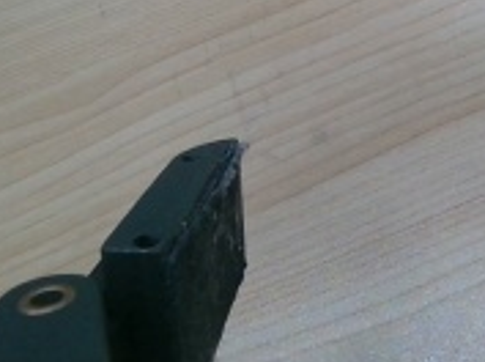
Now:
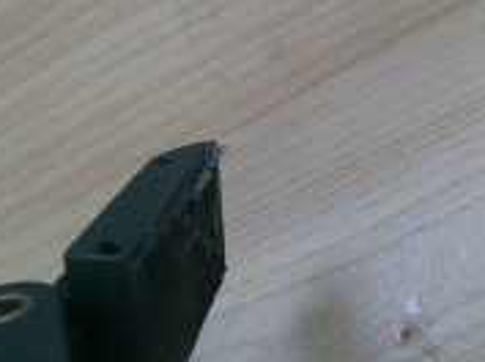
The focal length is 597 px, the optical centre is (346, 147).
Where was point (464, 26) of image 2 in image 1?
[484, 124]
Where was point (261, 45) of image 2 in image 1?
[306, 129]
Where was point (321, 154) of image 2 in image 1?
[356, 228]
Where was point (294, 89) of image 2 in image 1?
[334, 169]
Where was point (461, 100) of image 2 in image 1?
[480, 188]
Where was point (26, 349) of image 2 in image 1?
on the gripper
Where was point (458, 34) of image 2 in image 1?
[479, 131]
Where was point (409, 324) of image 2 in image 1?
out of view
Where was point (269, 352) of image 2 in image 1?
out of view
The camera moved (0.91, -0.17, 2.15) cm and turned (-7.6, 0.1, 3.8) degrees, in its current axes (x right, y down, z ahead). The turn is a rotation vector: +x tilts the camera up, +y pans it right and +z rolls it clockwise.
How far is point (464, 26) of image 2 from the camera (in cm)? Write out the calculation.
In image 1: (484, 124)
Lens distortion: small
Without the rotation = (484, 124) rotated by (7.6, -0.1, -3.8) degrees = (480, 35)
Disparity in x = 480 - 464 = 16 px
Pixels from centre = 480 - 346 = 134 px
Depth = (focal length * move right - pixels from centre * move ahead) / disparity = (597 * 0.91 - 134 * 2.15) / 16 = (543.27 - 288.1) / 16 = 255.17 / 16 = 15.9 cm
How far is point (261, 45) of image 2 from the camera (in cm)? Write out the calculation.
In image 1: (306, 129)
Lens distortion: small
Without the rotation = (306, 129) rotated by (7.6, -0.1, -3.8) degrees = (301, 52)
Disparity in x = 301 - 261 = 40 px
Pixels from centre = 301 - 346 = -45 px
Depth = (focal length * move right - pixels from centre * move ahead) / disparity = (597 * 0.91 - (-45) * 2.15) / 40 = (543.27 - (-96.75)) / 40 = 640.02 / 40 = 16.0 cm
